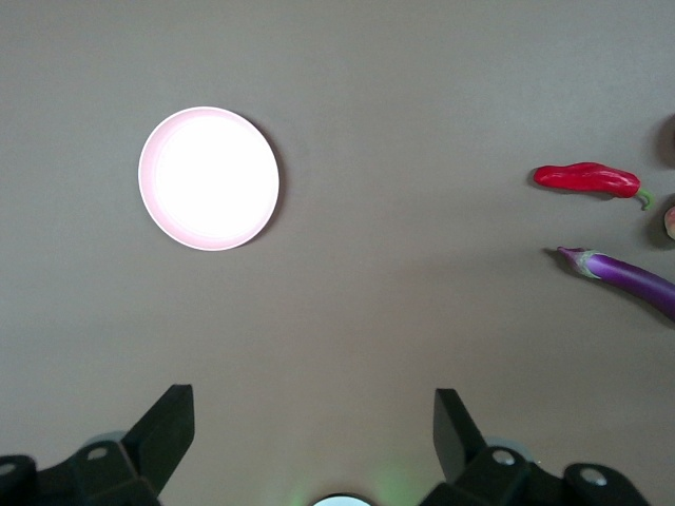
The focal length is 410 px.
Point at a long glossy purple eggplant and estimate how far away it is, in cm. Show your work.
Pixel: (594, 264)
Endpoints: (615, 286), (626, 264)
Apparent size = sqrt((626 - 615)**2 + (286 - 264)**2) = 25 px
Physical size ~ 3.5 cm
Distance = focal length * physical size / apparent size = 410 * 3.5 / 25 = 57.4 cm
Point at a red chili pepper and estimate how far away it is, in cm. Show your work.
Pixel: (586, 176)
Endpoints: (593, 191), (599, 164)
Apparent size = sqrt((599 - 593)**2 + (191 - 164)**2) = 28 px
Physical size ~ 3.6 cm
Distance = focal length * physical size / apparent size = 410 * 3.6 / 28 = 52.7 cm
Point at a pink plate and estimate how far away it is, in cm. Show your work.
Pixel: (207, 168)
Endpoints: (209, 108), (209, 250)
Apparent size = 250 - 108 = 142 px
Physical size ~ 19.6 cm
Distance = focal length * physical size / apparent size = 410 * 19.6 / 142 = 56.6 cm
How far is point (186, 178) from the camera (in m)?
0.58
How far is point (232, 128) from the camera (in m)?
0.56
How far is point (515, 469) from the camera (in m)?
0.10
